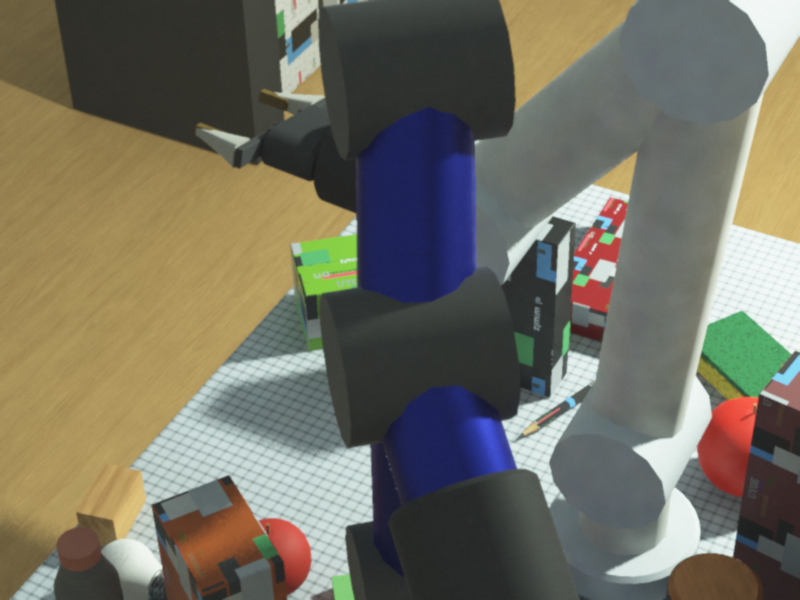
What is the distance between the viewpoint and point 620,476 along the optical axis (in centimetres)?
122.4

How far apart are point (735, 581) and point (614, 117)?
346mm

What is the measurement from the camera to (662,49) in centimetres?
98.9

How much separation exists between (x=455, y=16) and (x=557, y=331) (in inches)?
26.72

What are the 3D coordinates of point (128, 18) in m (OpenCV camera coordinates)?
(-0.453, -0.470, 2.787)

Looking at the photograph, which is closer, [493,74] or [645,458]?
[493,74]

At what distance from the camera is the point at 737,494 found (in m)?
1.368

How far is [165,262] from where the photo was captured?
2.653 metres

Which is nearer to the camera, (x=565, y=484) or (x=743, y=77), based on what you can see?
(x=743, y=77)

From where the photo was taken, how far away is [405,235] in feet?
2.586

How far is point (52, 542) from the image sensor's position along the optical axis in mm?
2206

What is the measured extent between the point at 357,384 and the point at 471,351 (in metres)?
0.056

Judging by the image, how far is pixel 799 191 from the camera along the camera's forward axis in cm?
276.2

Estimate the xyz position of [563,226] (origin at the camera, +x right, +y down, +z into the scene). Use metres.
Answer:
(0.137, -0.061, 1.396)

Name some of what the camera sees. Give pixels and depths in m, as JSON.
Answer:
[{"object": "sponge", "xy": [740, 356], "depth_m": 1.485}]

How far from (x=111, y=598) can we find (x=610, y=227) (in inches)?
25.57

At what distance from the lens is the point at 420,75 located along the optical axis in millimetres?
787

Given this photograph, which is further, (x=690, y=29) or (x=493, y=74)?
(x=690, y=29)
